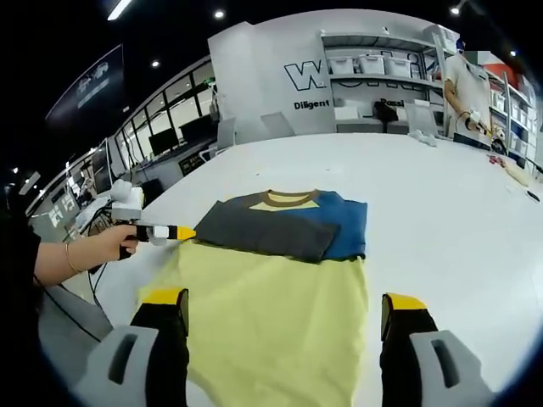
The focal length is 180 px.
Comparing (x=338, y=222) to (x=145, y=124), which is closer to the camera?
(x=338, y=222)

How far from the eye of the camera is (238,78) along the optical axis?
205.0cm

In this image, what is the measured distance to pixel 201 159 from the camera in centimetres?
225.2

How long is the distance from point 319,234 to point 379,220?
0.117 meters

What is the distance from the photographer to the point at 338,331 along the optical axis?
15.7 cm

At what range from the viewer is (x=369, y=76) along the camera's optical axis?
132.7 centimetres

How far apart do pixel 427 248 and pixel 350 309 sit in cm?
16.3

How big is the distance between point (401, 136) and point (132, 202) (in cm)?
115.0

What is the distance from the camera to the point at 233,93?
2170mm

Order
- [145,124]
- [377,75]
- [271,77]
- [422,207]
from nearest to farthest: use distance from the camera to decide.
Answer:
[422,207] < [377,75] < [271,77] < [145,124]

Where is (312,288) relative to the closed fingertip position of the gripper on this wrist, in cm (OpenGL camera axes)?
(2.9, -4.2, -8.5)

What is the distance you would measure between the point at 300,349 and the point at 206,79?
406.1 cm

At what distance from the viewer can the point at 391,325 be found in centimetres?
6.3

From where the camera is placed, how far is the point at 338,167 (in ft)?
1.704

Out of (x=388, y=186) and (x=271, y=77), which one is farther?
(x=271, y=77)

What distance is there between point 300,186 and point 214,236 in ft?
0.820

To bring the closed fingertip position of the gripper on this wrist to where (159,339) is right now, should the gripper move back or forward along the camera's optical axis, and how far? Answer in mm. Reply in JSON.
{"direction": "back", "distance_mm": 78}

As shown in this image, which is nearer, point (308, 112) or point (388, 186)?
point (388, 186)

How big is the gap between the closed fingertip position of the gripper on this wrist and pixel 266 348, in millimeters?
102

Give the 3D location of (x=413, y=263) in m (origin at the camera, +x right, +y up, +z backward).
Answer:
(0.191, -0.073, -0.199)

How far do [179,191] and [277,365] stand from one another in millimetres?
709

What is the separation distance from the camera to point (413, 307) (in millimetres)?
69

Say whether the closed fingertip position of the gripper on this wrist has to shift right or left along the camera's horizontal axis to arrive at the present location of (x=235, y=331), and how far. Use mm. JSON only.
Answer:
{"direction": "left", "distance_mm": 67}

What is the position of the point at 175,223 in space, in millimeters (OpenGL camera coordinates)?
(-292, -29, -429)

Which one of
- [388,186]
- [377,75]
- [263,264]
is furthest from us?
[377,75]

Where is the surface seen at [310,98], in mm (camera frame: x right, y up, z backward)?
(429, 1660, -2197)

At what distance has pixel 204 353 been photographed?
0.494ft
